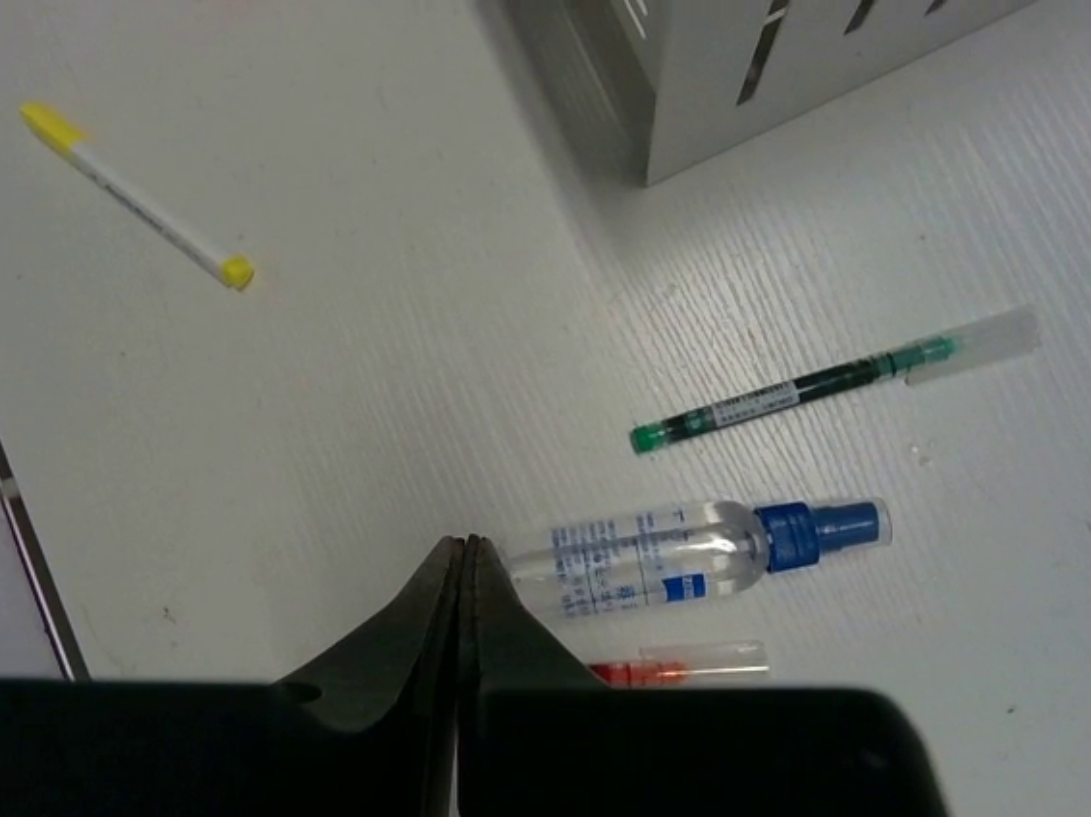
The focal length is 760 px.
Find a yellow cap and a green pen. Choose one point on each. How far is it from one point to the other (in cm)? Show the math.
Yellow cap: pixel (54, 130), depth ≈ 31.3 cm
Green pen: pixel (1005, 336), depth ≈ 25.5 cm
Difference in the image plane ≈ 37.2 cm
Depth difference = 31.3 − 25.5 = 5.8 cm
Total distance = √(difference in the image plane² + depth difference²) = √(37.2² + 5.8²) = 37.6 cm
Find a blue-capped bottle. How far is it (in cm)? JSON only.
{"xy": [683, 553], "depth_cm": 25.1}
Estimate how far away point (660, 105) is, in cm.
21.6
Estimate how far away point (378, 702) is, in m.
0.072
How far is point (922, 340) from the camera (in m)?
0.263
